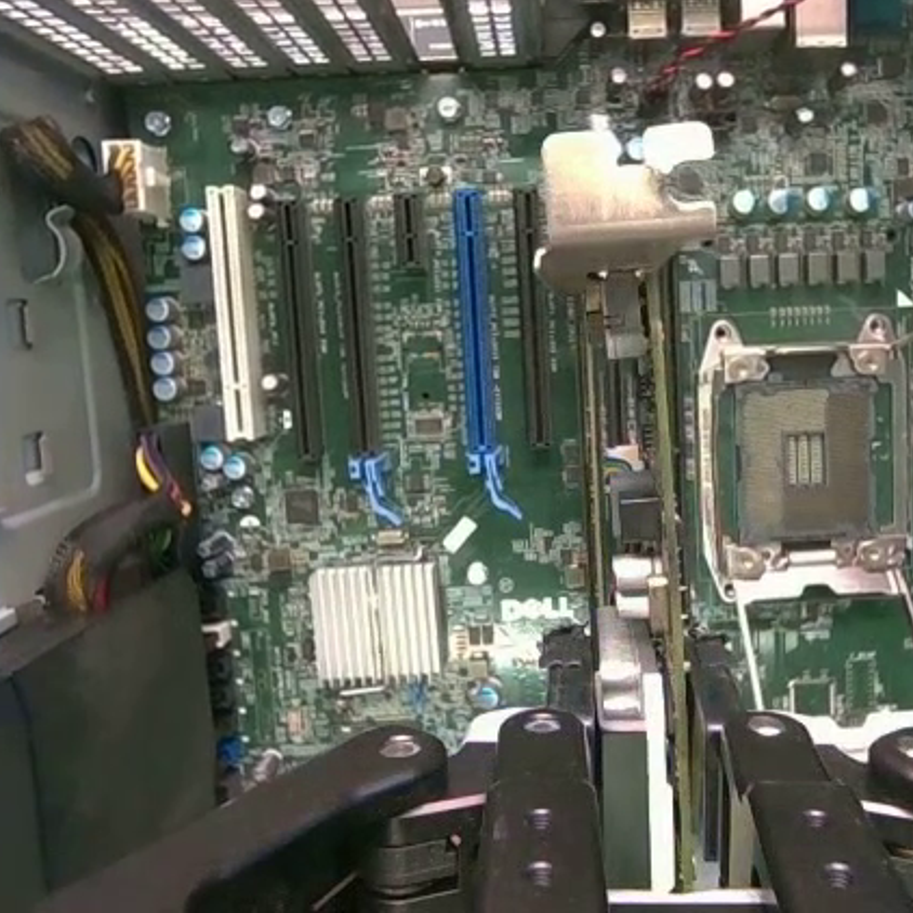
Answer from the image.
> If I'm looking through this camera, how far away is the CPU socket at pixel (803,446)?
Approximately 30.8 centimetres.
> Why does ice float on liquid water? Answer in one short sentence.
Ice floats because it is less dense than liquid water.
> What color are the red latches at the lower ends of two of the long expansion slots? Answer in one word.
Blue
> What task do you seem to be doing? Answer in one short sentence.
I seem to be installing or removing an expansion card in a computer.
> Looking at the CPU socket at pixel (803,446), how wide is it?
Approximately 7.7 centimetres.
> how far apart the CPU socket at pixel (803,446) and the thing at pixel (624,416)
Approximately 6.6 centimetres.
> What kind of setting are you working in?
Inside an open desktop computer case
